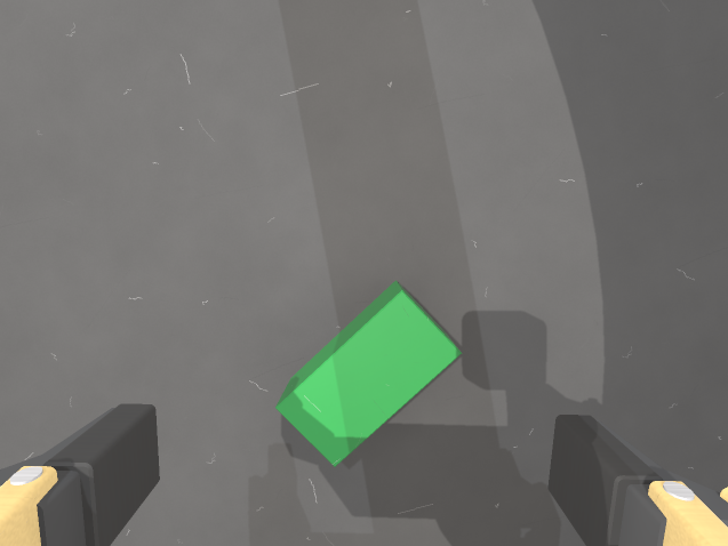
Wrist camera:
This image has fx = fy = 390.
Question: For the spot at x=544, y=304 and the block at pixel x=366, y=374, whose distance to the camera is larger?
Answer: spot at x=544, y=304

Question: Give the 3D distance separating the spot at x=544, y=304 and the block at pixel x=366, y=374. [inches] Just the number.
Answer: 4.2

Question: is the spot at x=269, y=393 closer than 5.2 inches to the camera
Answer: nope

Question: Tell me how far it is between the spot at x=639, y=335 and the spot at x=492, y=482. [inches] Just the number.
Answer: 4.6

